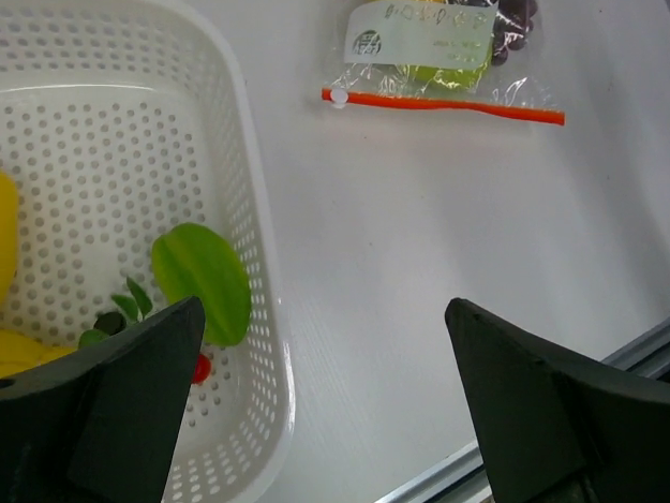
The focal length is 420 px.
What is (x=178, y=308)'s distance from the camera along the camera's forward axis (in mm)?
128

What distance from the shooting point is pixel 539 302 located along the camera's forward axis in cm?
45.0

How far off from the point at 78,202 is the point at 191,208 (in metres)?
0.084

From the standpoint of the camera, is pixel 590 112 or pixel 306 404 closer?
pixel 306 404

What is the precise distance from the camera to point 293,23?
16.13 inches

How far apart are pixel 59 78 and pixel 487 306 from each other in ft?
1.420

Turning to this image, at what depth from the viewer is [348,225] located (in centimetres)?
39.5

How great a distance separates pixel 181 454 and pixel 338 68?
1.223ft

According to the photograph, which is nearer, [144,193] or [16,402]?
[16,402]

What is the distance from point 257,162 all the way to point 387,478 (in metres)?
0.294

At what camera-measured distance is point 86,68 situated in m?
0.327

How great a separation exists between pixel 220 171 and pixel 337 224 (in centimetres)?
11.5

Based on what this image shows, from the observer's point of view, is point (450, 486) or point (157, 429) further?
point (450, 486)

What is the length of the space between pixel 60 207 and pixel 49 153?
44mm

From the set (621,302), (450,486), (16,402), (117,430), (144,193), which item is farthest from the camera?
(621,302)

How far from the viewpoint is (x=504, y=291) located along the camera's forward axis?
0.437m

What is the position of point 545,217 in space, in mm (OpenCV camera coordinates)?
(237, -39, 469)

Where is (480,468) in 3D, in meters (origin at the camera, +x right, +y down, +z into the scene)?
(0.142, 0.211, 0.401)

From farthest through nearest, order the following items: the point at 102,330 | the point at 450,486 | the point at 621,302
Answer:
1. the point at 621,302
2. the point at 450,486
3. the point at 102,330

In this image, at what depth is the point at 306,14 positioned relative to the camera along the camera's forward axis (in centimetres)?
41.6

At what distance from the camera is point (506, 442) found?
10.3 cm

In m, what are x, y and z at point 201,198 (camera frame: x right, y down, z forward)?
(-0.113, -0.044, 0.353)

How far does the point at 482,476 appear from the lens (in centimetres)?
39.9
